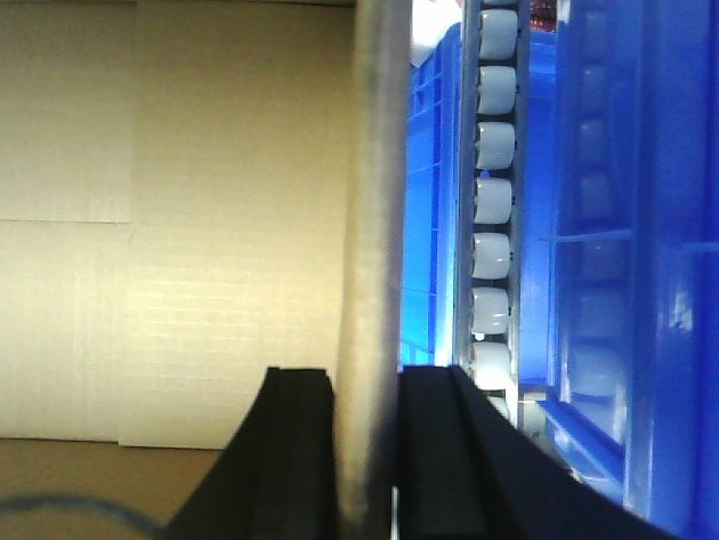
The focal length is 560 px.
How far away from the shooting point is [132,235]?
0.326 meters

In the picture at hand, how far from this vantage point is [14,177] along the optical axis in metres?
0.327

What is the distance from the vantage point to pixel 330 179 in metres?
0.322

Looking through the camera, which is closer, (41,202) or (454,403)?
(454,403)

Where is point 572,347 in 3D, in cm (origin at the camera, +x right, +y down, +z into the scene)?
(11.6, 4.2, 31.4)

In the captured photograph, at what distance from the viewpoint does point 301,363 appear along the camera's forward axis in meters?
0.326

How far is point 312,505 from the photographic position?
0.077m

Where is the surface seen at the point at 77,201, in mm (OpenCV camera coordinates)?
(-162, -40, 328)

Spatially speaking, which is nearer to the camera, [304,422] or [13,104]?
[304,422]

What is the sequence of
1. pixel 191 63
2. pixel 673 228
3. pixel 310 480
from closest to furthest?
1. pixel 310 480
2. pixel 673 228
3. pixel 191 63

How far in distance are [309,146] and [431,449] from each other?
25.3cm

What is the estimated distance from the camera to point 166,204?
321 mm

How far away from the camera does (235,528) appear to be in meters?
0.072

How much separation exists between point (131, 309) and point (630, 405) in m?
0.260

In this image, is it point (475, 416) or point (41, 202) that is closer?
point (475, 416)

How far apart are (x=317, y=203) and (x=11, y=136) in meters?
0.179

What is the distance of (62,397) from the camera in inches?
13.23

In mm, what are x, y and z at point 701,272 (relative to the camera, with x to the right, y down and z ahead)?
(116, 1, 196)

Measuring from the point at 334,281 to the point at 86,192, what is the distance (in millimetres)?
152

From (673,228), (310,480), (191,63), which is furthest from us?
(191,63)

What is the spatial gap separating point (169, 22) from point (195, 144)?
69 millimetres

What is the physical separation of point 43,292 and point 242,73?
0.171 meters

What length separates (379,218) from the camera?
89mm
